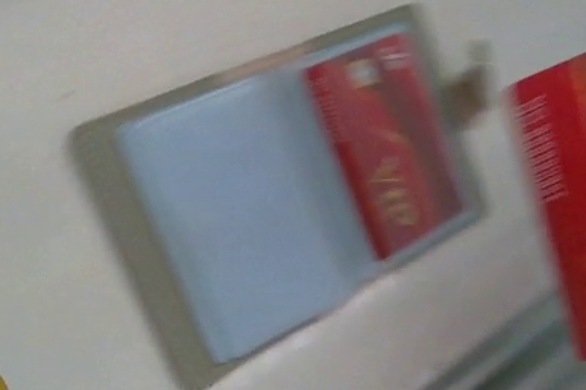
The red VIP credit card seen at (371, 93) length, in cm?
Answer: It's about 8.5 cm long.
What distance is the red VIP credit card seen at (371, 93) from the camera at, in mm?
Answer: About 250 mm.
